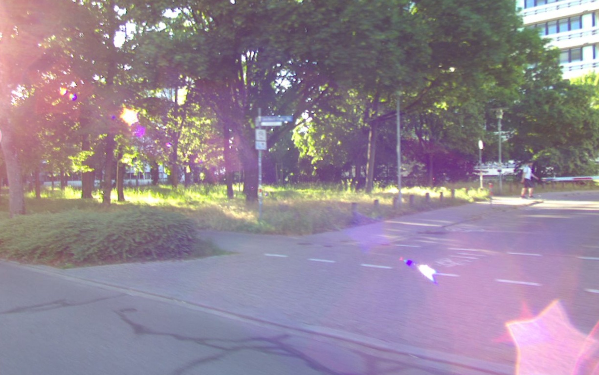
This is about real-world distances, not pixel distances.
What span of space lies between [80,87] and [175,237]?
1194 centimetres

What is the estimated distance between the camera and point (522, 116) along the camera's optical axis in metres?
38.0

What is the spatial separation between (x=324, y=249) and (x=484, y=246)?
9.72ft

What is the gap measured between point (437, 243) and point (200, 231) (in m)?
4.77

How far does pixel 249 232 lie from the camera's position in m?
12.7

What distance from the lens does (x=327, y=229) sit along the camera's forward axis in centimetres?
1251

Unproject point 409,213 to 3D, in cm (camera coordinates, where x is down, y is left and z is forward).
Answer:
(82, -348, 1650)

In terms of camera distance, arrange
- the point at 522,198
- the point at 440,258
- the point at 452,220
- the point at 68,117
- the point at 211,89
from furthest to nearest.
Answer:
1. the point at 522,198
2. the point at 68,117
3. the point at 211,89
4. the point at 452,220
5. the point at 440,258

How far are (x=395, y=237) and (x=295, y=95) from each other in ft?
22.9

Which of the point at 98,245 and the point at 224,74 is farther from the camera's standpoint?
the point at 224,74

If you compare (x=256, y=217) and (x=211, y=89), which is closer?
(x=256, y=217)

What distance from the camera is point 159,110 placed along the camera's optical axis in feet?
72.0

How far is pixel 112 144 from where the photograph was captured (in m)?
19.0

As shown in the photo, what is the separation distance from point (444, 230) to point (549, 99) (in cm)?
2573

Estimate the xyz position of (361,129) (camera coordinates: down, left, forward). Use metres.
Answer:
(-3.61, -3.86, 32.22)

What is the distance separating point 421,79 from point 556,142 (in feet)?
85.2

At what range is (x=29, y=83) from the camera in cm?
1518

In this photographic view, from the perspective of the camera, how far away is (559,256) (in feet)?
28.1

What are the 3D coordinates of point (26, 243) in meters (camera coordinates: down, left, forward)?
(1.08, 5.39, 9.03)

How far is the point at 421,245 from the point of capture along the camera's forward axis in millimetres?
10130

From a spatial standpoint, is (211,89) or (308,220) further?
(211,89)

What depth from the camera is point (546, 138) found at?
114 ft

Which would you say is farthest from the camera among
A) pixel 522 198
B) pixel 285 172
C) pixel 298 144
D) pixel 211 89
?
pixel 285 172
